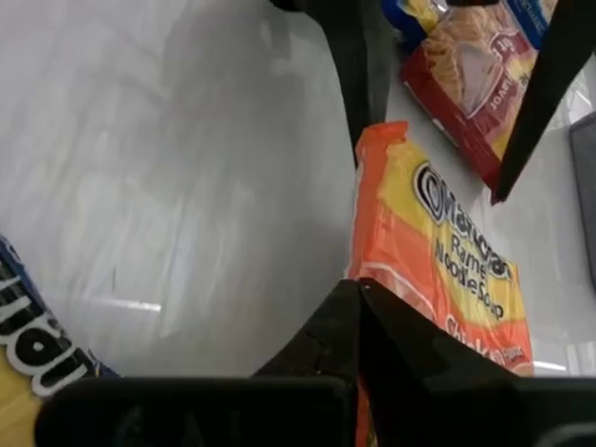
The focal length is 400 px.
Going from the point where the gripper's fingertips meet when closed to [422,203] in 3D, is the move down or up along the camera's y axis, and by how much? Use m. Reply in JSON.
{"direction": "up", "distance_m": 0.027}

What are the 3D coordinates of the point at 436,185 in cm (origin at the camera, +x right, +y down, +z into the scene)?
(5.4, -1.5, 15.5)

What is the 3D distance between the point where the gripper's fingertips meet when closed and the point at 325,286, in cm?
6.2

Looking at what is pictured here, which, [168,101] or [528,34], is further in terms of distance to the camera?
[528,34]

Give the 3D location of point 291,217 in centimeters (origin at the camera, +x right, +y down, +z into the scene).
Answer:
(-0.3, -0.2, 17.1)

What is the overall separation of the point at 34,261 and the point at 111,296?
0.076ft

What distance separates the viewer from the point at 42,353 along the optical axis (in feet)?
0.291

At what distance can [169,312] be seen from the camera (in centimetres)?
13.4

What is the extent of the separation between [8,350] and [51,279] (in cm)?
3.7

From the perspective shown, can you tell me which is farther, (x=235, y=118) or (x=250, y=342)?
(x=235, y=118)

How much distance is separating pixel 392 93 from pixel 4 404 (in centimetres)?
21.7

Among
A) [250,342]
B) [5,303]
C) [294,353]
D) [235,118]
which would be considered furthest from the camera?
[235,118]

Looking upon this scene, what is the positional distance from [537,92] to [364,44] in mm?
64

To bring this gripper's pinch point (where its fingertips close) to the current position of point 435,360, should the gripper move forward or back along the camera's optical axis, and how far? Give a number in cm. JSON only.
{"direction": "back", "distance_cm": 4.7}

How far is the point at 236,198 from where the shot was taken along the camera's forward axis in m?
0.159

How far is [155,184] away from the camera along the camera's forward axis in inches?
5.66

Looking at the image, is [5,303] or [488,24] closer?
[5,303]

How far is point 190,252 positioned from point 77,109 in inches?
2.38

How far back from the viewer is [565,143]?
349 millimetres

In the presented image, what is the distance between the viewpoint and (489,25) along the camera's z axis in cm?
24.0

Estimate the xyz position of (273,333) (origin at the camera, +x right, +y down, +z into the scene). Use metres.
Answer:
(-0.009, 0.042, 0.152)

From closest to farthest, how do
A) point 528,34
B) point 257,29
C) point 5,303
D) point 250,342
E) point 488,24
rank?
point 5,303 → point 250,342 → point 257,29 → point 488,24 → point 528,34

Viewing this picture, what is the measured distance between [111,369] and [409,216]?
4.17 inches

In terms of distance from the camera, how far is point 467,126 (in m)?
0.228

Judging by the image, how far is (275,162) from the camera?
174 millimetres

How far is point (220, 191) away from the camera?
157mm

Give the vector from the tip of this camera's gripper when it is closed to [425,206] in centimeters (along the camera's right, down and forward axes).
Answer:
(3.1, -2.5, 3.7)
